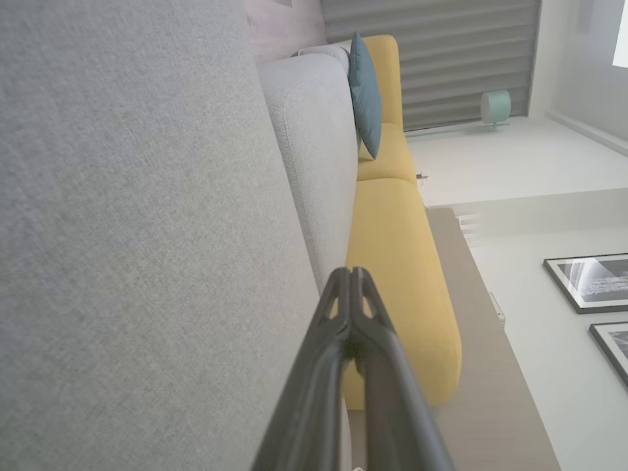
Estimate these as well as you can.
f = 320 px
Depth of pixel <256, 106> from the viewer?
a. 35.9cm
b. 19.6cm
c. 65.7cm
a. 35.9cm
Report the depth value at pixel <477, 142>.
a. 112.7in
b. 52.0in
a. 112.7in
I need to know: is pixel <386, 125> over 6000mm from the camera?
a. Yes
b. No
b. No
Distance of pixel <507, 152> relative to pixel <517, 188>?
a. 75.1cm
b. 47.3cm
a. 75.1cm
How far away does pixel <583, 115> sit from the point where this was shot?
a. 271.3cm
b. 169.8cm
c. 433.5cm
a. 271.3cm
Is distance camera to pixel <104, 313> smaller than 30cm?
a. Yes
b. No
a. Yes
